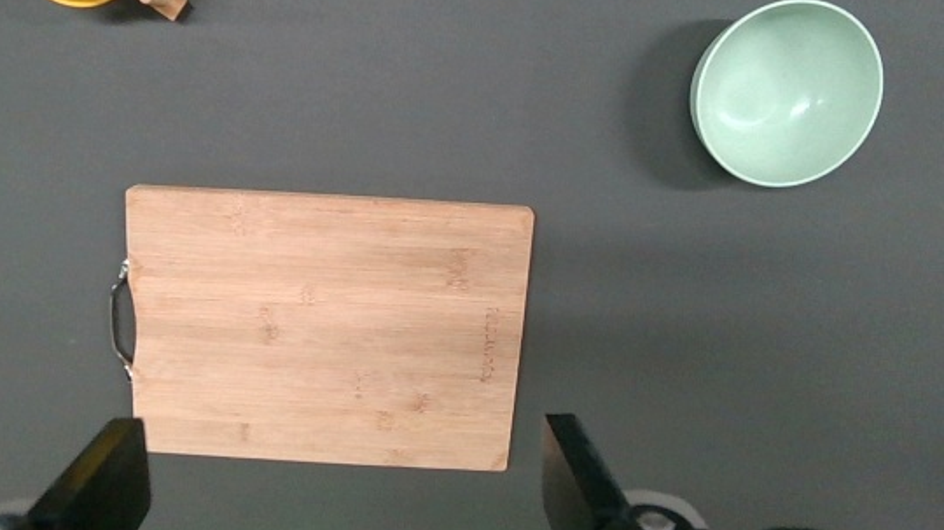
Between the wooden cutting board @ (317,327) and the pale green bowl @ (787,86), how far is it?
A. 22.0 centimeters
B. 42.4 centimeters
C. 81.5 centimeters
B

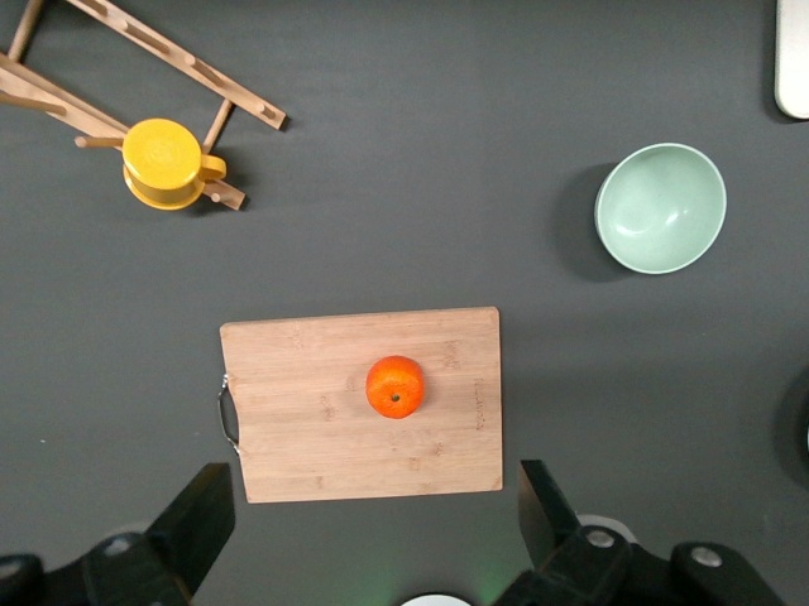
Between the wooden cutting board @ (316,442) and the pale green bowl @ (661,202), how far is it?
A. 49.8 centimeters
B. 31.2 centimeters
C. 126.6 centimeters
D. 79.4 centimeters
A

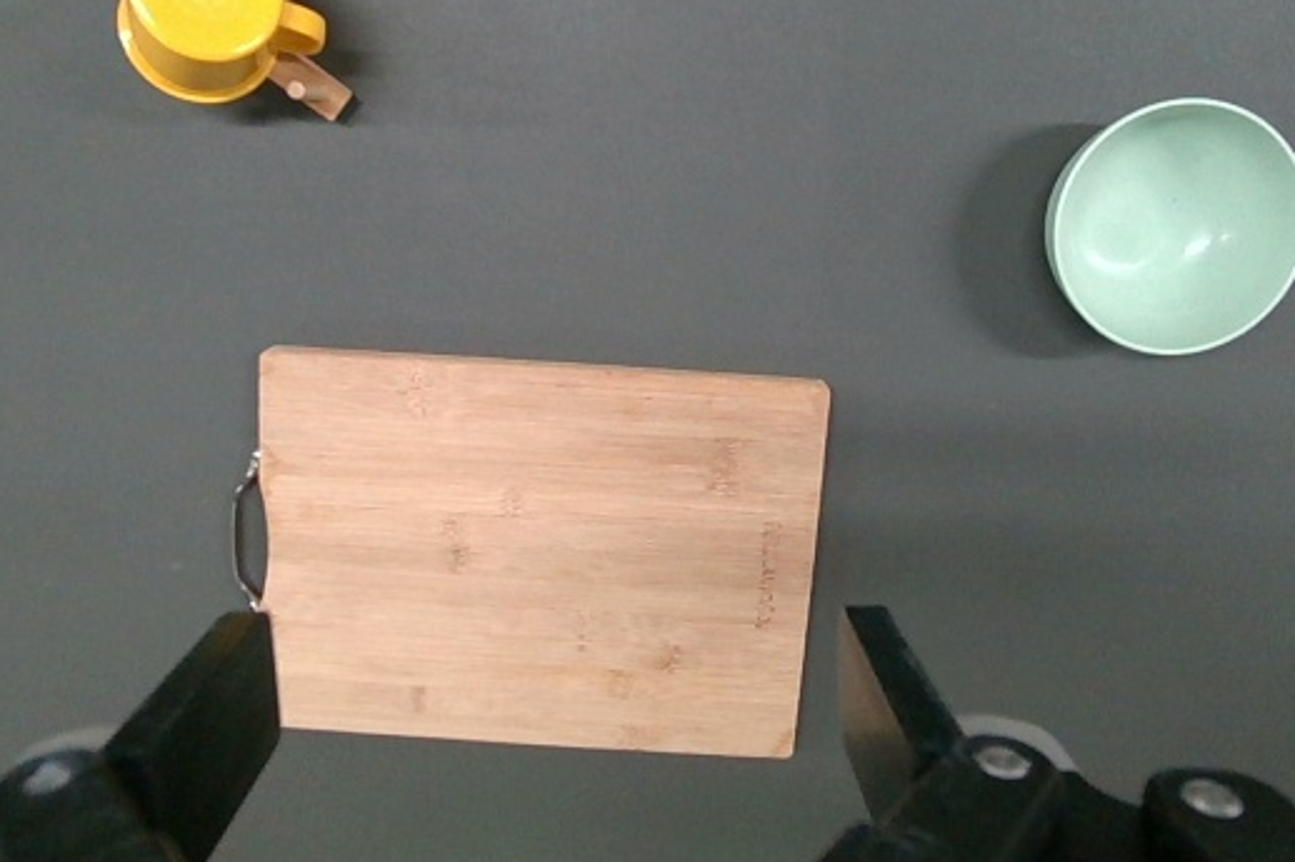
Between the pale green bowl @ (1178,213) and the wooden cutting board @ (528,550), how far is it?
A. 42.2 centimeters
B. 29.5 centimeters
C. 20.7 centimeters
A

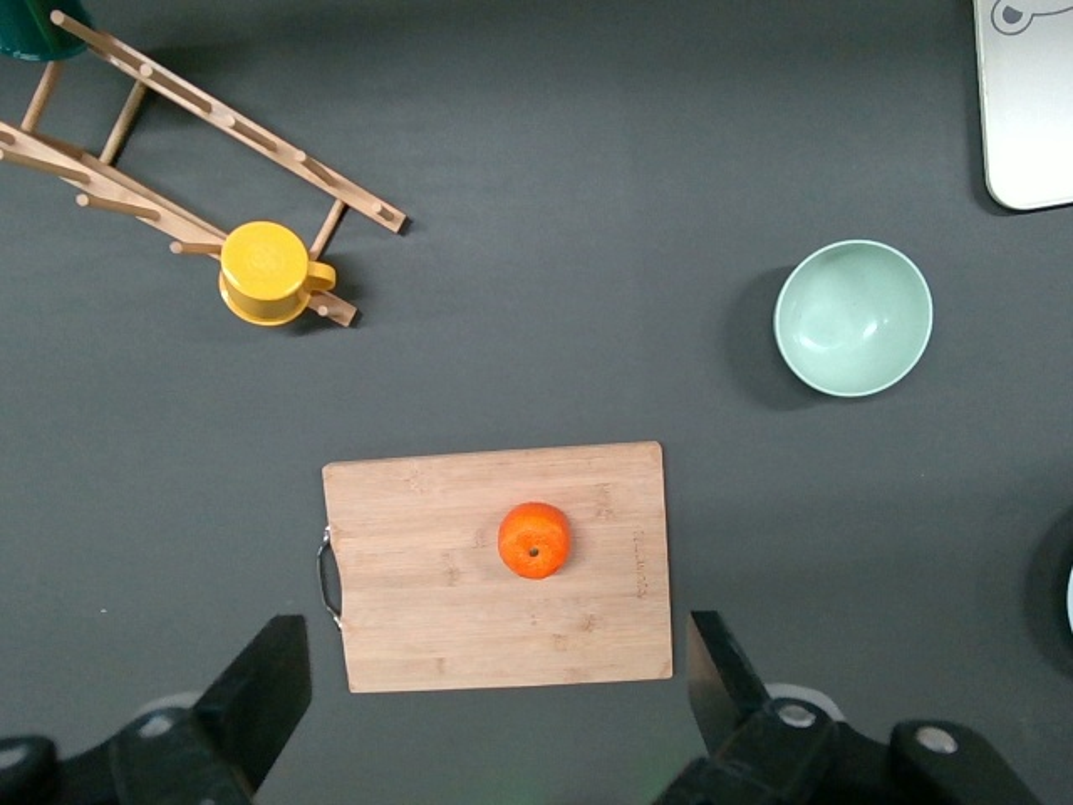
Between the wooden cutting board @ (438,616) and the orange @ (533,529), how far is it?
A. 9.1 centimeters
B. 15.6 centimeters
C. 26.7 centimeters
B

